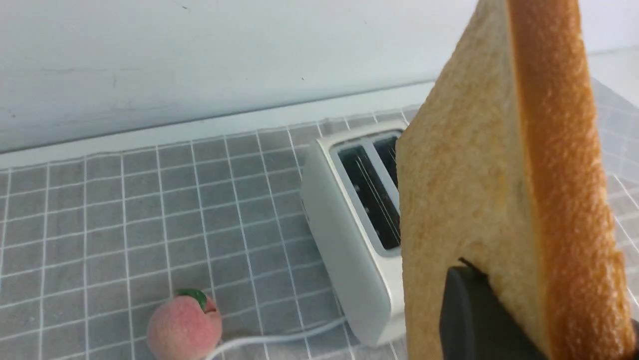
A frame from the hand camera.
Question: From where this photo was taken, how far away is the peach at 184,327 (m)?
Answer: The camera is 0.459 metres from the peach at 184,327.

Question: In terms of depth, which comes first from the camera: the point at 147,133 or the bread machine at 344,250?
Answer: That would be the bread machine at 344,250.

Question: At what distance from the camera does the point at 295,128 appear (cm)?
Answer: I'd estimate 70.0 centimetres.

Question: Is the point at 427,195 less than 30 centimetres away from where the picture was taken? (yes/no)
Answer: yes

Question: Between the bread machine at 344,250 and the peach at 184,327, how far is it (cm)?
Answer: approx 17.9 centimetres

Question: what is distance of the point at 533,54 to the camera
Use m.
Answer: Somewhere near 0.087 metres.

